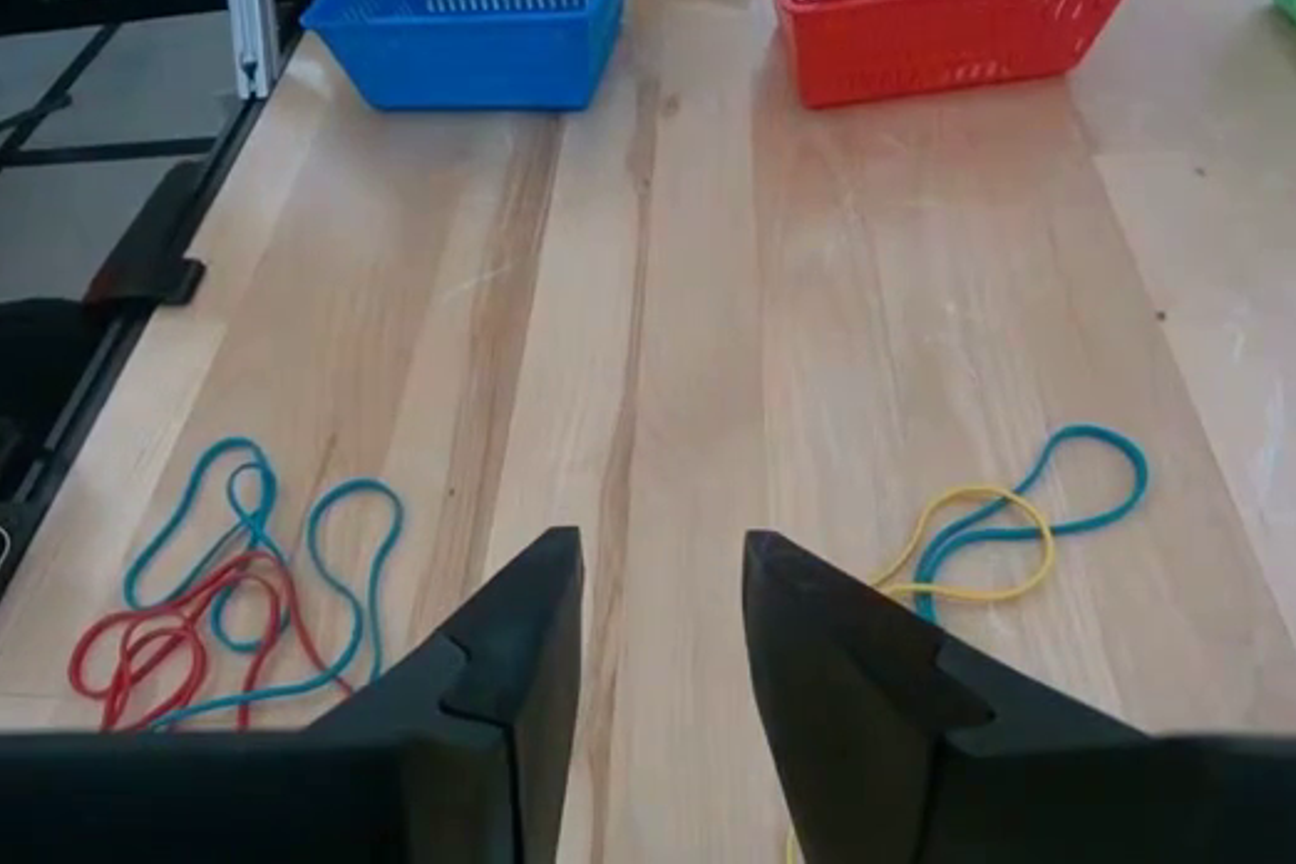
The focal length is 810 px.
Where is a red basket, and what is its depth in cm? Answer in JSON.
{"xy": [895, 33], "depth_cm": 34.8}
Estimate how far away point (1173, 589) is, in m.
0.23
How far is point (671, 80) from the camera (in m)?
0.42
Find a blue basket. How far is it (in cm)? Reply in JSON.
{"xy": [453, 40], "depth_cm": 38.7}
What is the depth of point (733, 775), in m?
0.22
